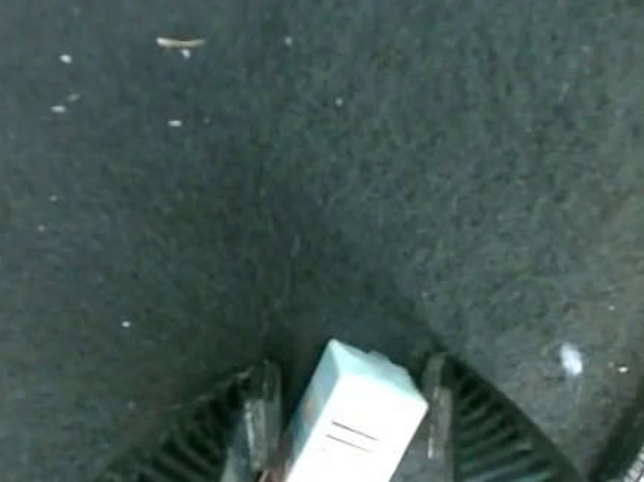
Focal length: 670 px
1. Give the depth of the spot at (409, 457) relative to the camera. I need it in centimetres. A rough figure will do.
13 centimetres.
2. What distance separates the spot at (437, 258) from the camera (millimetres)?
Approximately 119 millimetres.
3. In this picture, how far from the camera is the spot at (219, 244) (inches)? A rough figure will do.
Roughly 5 inches.
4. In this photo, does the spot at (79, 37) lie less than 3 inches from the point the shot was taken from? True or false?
false
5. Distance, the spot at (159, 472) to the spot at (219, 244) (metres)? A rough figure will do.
0.04 metres
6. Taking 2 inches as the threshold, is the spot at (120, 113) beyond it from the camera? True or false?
true
